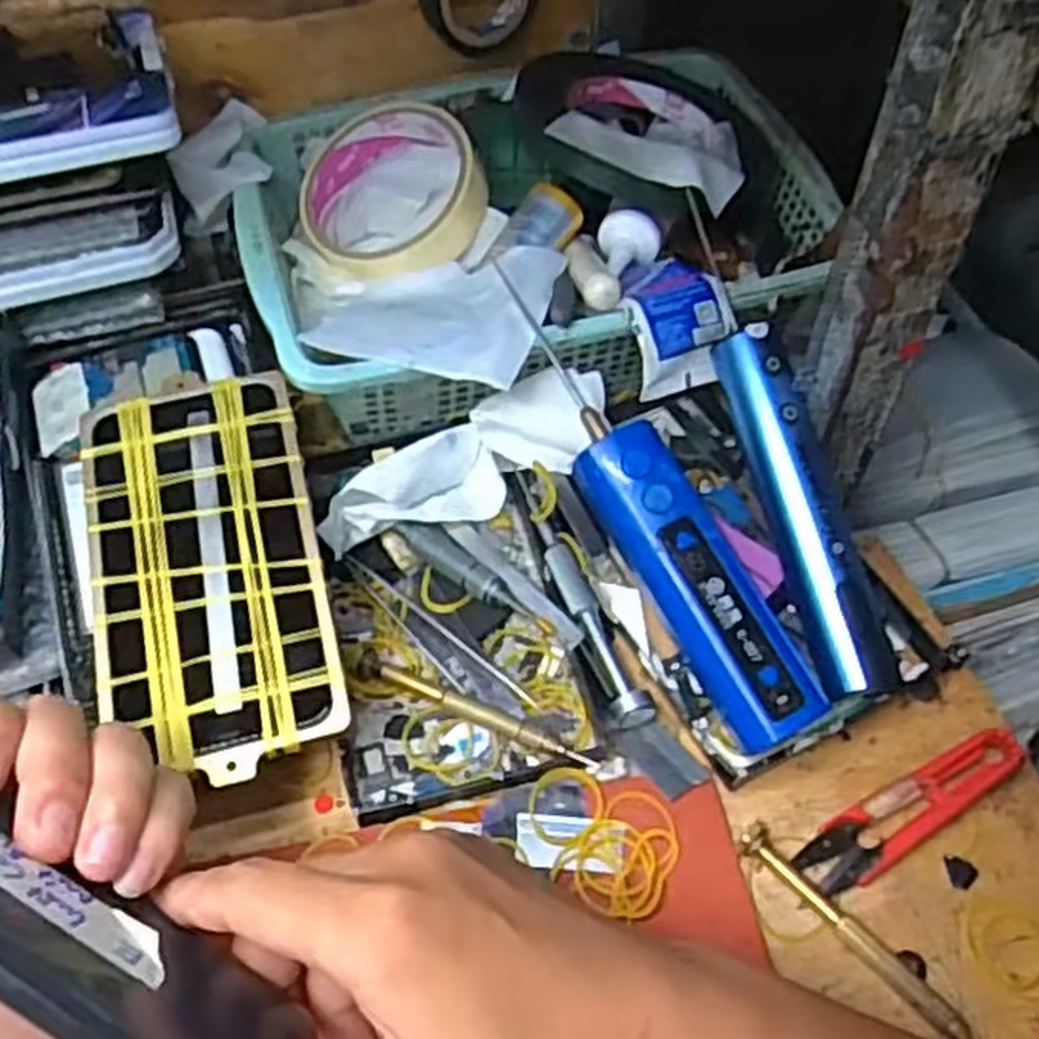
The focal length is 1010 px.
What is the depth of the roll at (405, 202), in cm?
48.9
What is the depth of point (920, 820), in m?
0.37
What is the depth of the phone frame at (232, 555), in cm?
38.8
